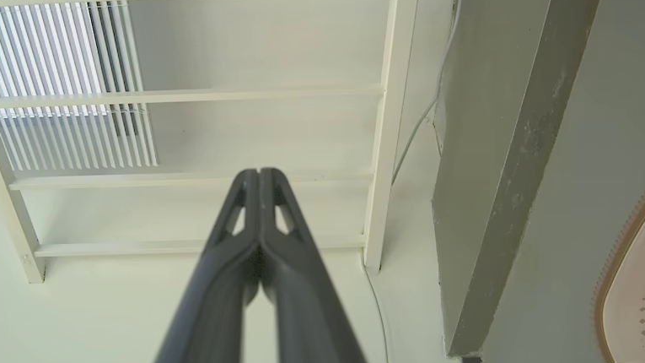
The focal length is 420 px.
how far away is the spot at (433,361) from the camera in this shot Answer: 1085 millimeters
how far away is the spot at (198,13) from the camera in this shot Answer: 938 millimeters
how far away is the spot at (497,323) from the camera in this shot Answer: 1015 millimeters
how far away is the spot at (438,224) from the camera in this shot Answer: 1121 millimeters
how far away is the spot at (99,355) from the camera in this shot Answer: 963 millimeters
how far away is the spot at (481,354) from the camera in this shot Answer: 1095 millimeters
